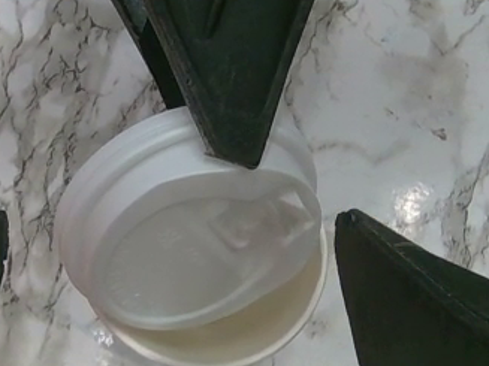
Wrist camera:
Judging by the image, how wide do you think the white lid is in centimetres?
8.5

